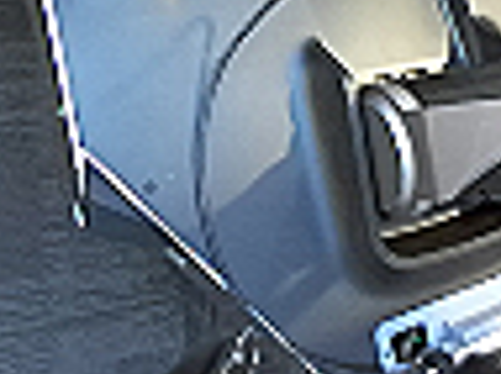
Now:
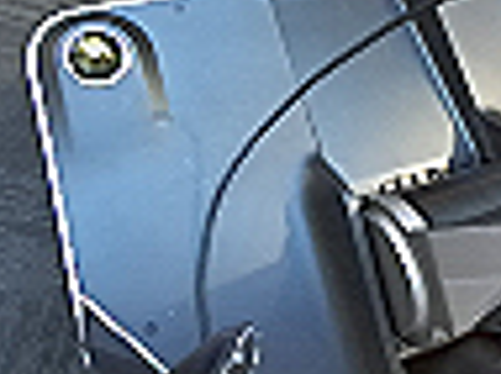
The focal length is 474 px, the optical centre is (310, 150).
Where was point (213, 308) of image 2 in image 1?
[210, 177]
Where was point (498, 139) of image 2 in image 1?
[488, 45]
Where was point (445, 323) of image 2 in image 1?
[430, 194]
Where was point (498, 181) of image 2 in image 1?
[490, 76]
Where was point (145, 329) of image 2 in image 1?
[144, 186]
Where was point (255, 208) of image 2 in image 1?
[254, 85]
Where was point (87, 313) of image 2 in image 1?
[87, 165]
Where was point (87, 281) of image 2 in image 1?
[87, 134]
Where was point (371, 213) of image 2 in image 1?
[369, 96]
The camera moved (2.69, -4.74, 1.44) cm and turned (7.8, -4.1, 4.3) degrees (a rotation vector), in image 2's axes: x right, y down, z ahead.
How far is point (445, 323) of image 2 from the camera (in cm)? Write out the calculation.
Match in image 1: (430, 194)
Lens distortion: small
Without the rotation = (430, 194) rotated by (-7.8, 4.1, -4.3) degrees = (475, 251)
Disparity in y = 251 − 323 = -72 px
Pixels from centre = 251 − 150 = 101 px
Depth = (focal length × move down − pixels from centre × move ahead) / disparity = (474 × (-4.74) − 101 × 1.44) / (-72) = (-2246.76 − 145.44) / (-72) = -2392.2 / (-72) = 33.2 cm
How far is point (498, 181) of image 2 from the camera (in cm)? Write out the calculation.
Match in image 1: (490, 76)
Lens distortion: small
Without the rotation = (490, 76) rotated by (-7.8, 4.1, -4.3) degrees = (523, 125)
Disparity in y = 125 − 181 = -56 px
Pixels from centre = 125 − 150 = -25 px
Depth = (focal length × move down − pixels from centre × move ahead) / disparity = (474 × (-4.74) − (-25) × 1.44) / (-56) = (-2246.76 − (-36)) / (-56) = -2210.76 / (-56) = 39.5 cm
